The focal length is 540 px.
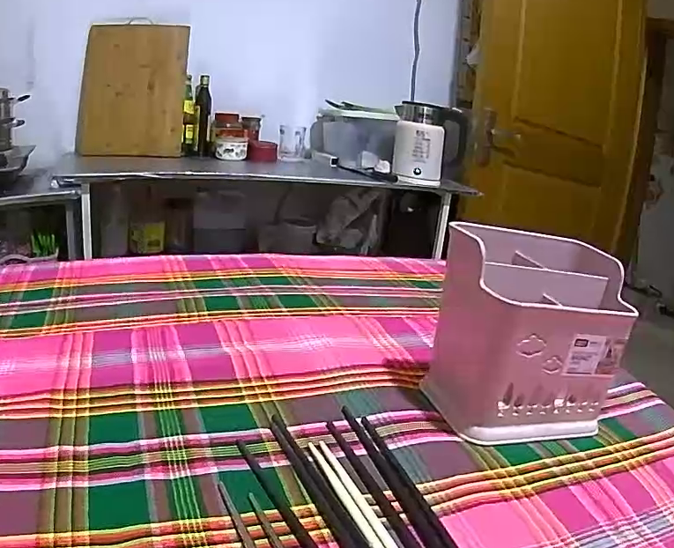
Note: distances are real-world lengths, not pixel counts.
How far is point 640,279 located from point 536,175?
7.460 ft

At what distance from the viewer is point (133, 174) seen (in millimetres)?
1247

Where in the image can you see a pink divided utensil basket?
(534, 346)

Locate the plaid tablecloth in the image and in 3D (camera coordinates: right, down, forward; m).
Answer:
[89, 461], at (-0.152, 0.112, 0.293)

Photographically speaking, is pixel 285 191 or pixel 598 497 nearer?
pixel 598 497

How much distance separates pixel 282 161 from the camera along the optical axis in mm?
1701

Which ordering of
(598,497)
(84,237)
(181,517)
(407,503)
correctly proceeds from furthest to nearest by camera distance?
(84,237) → (598,497) → (407,503) → (181,517)

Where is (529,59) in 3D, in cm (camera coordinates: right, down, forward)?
(66.4, -75.1, 166.1)

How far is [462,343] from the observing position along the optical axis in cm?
39.8

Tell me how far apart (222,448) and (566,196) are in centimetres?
189.2

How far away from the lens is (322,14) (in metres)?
1.747

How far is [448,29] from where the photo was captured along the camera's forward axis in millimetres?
1923

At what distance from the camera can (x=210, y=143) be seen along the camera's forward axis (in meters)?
1.679

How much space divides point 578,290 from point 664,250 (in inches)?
151.58

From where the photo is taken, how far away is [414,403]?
41.7 centimetres

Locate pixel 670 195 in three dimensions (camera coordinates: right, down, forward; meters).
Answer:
(2.466, -0.729, 3.454)

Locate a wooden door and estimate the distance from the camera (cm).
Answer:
(547, 64), 169.6 cm

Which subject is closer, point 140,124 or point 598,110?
point 140,124

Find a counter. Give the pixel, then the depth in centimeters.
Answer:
(248, 170), 143.3 centimeters

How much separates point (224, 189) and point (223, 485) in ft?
4.861

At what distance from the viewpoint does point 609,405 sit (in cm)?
46.9
